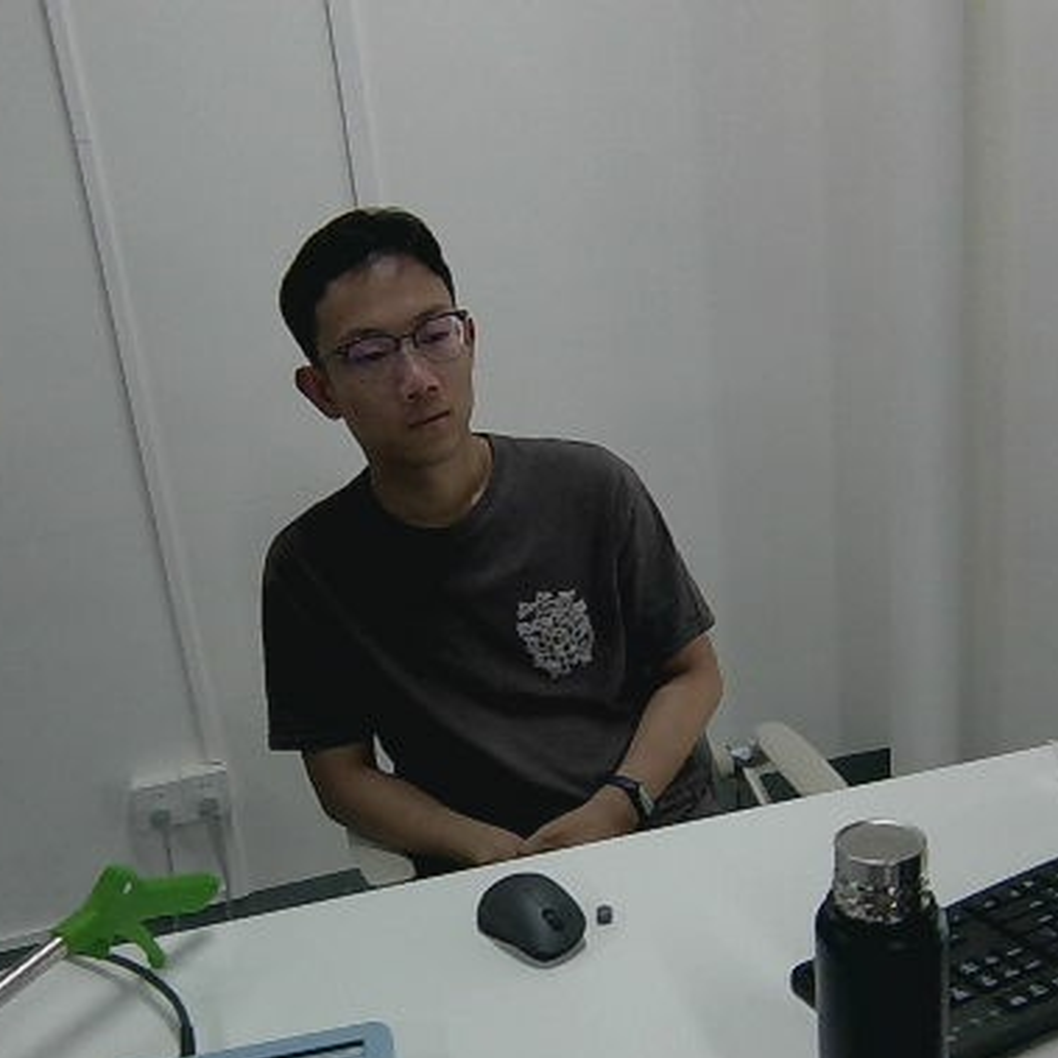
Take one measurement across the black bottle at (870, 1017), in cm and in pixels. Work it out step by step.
Real size ≈ 6.6 cm
Edges: (819, 1017), (944, 1017)
Size in pixels = 944 − 819 = 125 px
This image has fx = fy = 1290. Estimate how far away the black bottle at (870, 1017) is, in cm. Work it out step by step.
Depth = focal length × real size / size in pixels = 1290 × 6.6 / 125 = 68.1 cm
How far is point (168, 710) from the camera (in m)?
2.320
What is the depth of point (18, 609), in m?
2.207
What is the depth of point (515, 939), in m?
1.034
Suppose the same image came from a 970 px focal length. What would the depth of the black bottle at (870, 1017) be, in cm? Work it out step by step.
Depth = focal length × real size / size in pixels = 970 × 6.6 / 125 = 51.2 cm
